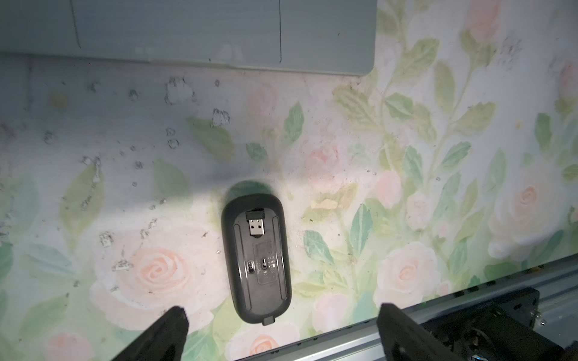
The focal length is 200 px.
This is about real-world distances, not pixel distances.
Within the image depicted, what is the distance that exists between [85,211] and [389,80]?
284 millimetres

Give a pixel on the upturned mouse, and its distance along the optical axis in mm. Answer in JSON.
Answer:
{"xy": [260, 281], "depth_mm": 179}

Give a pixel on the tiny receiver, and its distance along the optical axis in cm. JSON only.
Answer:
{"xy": [256, 226], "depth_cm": 17.2}

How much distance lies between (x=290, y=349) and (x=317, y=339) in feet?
0.109

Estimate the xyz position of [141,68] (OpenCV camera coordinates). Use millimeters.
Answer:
(-102, -85, 146)

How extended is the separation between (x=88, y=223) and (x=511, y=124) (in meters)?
0.441

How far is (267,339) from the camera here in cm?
22.0

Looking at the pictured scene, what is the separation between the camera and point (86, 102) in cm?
14.3

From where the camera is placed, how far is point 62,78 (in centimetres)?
13.6

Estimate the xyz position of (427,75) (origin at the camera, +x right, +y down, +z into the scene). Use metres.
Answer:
(0.145, -0.112, 0.204)

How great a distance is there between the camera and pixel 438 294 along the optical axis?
27.1cm

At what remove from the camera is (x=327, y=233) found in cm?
21.4

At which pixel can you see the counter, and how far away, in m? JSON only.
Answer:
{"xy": [344, 140], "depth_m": 0.198}

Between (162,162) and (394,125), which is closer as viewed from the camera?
(162,162)

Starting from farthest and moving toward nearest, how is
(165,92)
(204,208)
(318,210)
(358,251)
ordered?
1. (358,251)
2. (318,210)
3. (204,208)
4. (165,92)

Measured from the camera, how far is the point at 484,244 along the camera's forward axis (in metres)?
0.271

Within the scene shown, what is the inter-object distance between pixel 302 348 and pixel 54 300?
0.235 m

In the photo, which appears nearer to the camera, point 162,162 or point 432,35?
point 162,162

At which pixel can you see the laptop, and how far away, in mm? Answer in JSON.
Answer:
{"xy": [187, 28], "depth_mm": 144}

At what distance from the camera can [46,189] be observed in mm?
149

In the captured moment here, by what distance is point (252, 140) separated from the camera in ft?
0.583
